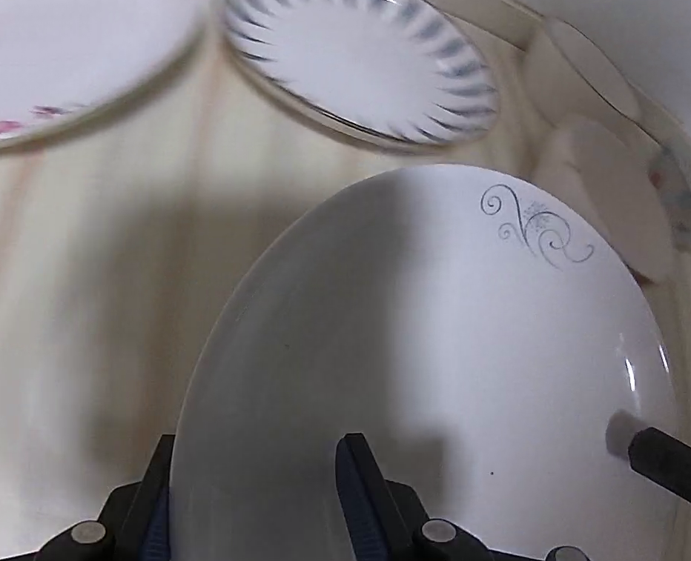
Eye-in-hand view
Question: How much distance lies between the pink-flowered plate at (35, 46) and pixel (79, 69), point to point? [cm]
Answer: approximately 4.5 cm

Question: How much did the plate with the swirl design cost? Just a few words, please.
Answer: Can't tell from the photo.

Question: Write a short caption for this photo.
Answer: Gripper over white patterned dishes

Question: How far is the white plate at (428, 416) from the blue-striped plate at (361, 53)? [cm]
Answer: approximately 26.8 cm

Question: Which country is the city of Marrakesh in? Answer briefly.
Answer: Morocco

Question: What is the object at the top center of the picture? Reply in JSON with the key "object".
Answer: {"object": "white plate with blue-grey stripes around its rim"}

